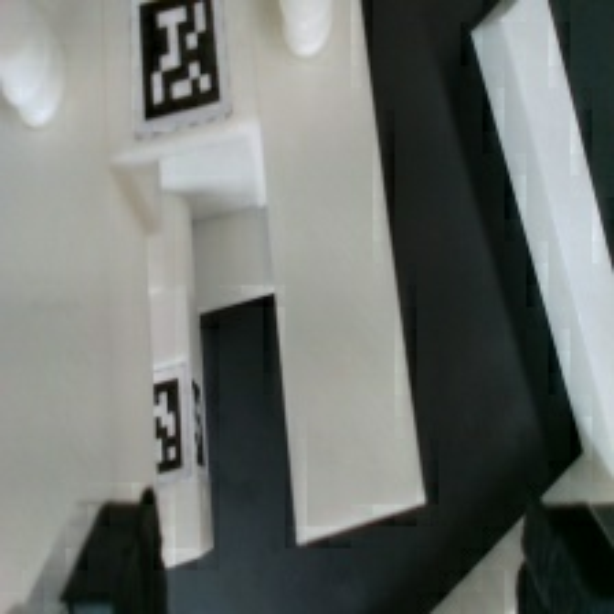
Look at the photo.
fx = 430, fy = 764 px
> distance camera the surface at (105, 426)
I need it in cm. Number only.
10.7
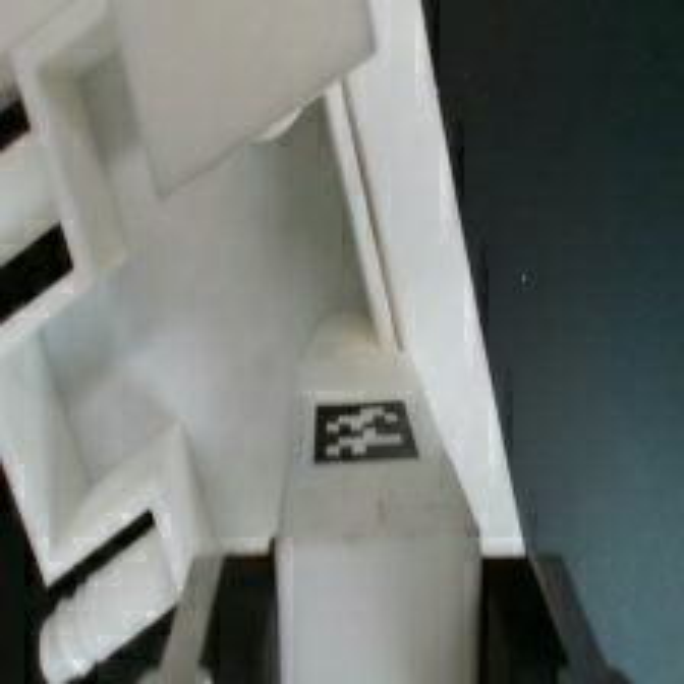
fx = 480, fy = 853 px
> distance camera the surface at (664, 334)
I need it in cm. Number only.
16.6
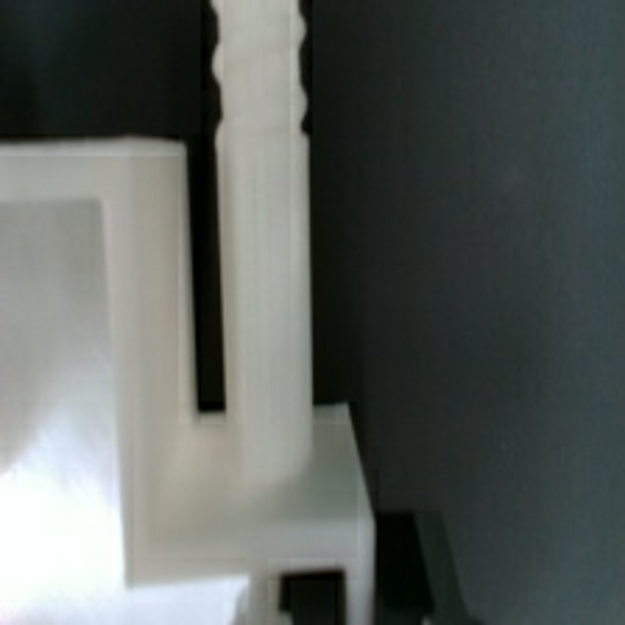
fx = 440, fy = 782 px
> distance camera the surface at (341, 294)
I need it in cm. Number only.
8.9
